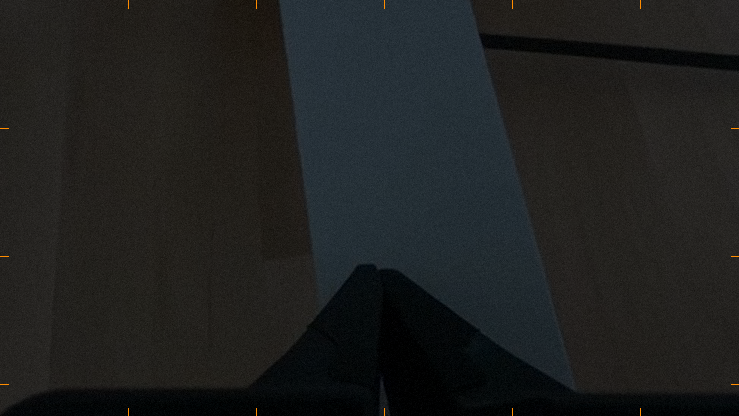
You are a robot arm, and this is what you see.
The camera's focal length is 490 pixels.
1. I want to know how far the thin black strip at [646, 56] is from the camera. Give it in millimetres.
187
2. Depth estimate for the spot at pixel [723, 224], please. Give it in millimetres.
162
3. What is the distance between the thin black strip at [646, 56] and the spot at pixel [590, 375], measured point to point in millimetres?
117
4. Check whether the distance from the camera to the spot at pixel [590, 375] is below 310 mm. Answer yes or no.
Yes.
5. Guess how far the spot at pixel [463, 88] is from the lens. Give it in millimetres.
117
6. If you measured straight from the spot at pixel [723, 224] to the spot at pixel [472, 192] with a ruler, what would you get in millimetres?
104
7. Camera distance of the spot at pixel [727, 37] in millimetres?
185
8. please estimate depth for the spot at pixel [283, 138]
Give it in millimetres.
201
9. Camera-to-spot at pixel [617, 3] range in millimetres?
198
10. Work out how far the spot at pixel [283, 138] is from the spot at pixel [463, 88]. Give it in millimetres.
102
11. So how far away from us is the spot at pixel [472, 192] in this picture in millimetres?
108
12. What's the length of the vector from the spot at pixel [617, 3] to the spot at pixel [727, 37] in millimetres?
39
